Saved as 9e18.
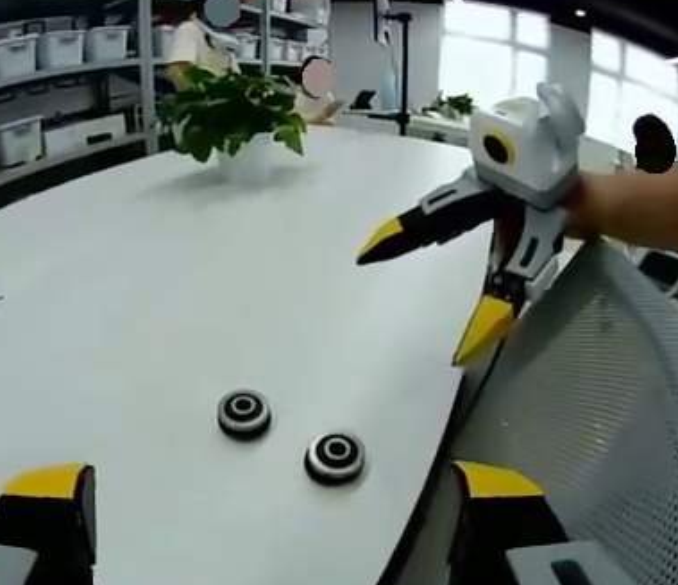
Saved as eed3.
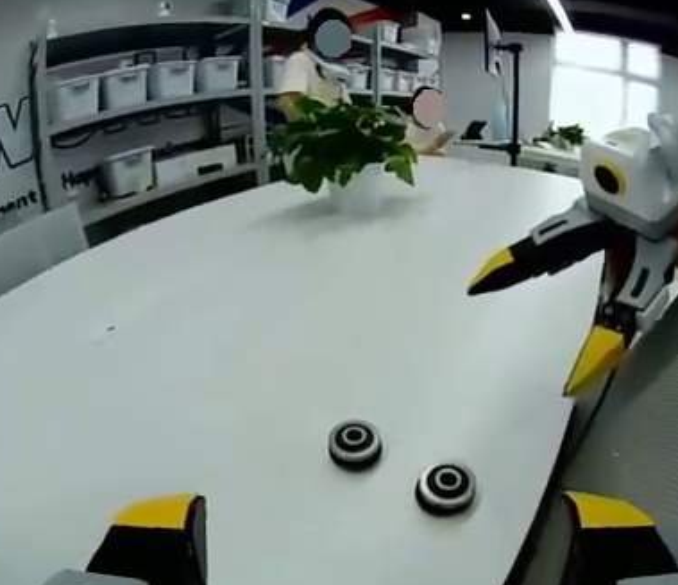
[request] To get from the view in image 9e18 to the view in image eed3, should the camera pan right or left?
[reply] Left
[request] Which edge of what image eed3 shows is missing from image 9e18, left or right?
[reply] Left
